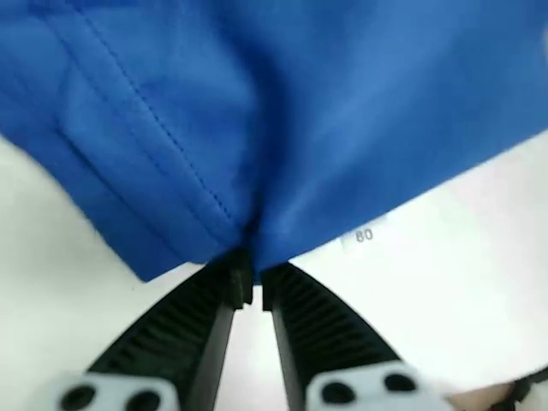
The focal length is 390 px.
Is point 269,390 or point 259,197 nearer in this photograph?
point 259,197

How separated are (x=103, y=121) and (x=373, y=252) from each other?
9.7 centimetres

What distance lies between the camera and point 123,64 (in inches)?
4.13

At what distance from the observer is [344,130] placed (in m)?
0.117

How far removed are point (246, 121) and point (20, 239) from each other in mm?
82

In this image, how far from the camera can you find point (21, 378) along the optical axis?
6.08 inches

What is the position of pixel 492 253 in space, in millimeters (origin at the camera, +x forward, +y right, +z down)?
(142, 80, 18)

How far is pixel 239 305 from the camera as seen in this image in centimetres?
11.9

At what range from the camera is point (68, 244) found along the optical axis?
0.127 meters

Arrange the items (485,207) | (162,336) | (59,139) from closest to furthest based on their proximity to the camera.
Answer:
(162,336)
(59,139)
(485,207)

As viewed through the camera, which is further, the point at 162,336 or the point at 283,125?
the point at 283,125

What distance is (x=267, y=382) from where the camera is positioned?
0.547 ft

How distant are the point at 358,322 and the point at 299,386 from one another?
23 mm

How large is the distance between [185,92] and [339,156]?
0.049m

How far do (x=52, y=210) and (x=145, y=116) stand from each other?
4.3 cm

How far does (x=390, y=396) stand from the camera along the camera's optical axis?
7.3 centimetres

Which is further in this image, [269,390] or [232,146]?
[269,390]

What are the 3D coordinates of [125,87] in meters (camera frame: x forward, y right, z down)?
(0.107, -0.041, -0.032)

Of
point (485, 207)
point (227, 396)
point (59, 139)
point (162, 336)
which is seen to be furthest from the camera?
point (227, 396)

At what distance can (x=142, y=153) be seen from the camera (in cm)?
11.3

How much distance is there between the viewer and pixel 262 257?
127mm

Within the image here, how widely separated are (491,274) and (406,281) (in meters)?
0.033

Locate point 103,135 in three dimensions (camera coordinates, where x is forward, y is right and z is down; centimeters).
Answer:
(10.9, -4.8, -2.0)
